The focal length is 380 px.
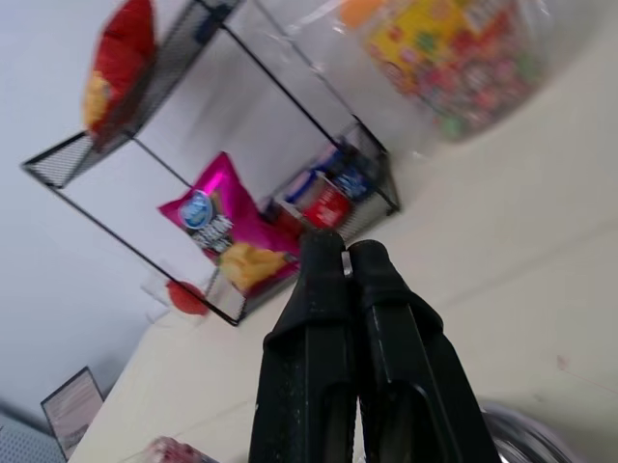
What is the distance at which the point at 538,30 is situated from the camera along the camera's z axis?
1.259 ft

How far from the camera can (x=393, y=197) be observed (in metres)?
0.48

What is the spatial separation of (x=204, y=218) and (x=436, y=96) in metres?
0.33

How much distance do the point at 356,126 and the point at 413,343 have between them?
526 millimetres

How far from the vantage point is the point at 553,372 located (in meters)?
0.20

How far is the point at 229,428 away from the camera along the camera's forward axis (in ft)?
1.31

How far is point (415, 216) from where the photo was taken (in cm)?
41.3

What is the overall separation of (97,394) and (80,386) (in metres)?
0.07

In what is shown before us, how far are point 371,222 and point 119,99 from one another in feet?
1.07

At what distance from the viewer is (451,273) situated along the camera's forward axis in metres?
0.31

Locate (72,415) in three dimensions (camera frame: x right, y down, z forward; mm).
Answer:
(-695, 553, 1117)

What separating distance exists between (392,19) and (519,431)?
1.210 feet

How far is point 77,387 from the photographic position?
1.09 m

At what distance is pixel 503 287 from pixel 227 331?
432 mm

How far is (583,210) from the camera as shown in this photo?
0.847 feet

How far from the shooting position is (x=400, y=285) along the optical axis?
7.6 cm

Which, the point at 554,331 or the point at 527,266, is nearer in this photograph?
the point at 554,331

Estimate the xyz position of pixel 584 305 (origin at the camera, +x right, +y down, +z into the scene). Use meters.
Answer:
(0.159, 0.042, 0.212)

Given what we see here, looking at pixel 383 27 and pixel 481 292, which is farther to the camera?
pixel 383 27

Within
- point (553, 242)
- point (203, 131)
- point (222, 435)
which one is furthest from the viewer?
point (203, 131)

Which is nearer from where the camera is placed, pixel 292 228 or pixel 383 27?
pixel 383 27

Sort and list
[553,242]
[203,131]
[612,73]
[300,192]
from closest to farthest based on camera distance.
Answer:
1. [553,242]
2. [612,73]
3. [300,192]
4. [203,131]

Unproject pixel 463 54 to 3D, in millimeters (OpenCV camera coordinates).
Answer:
(162, -181, 382)
